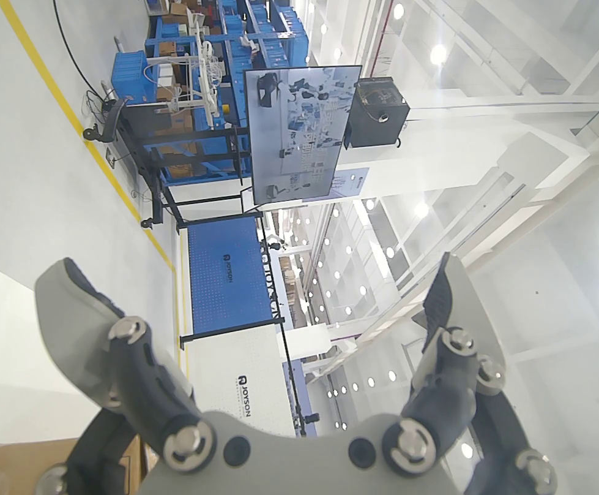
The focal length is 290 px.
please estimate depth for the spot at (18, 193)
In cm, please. I'd say 115.8 cm.
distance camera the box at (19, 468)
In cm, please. I'd estimate 25.3 cm.
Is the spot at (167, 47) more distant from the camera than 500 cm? No
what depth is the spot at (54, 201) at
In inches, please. Somewhere near 55.1 in.
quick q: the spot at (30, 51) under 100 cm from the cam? No
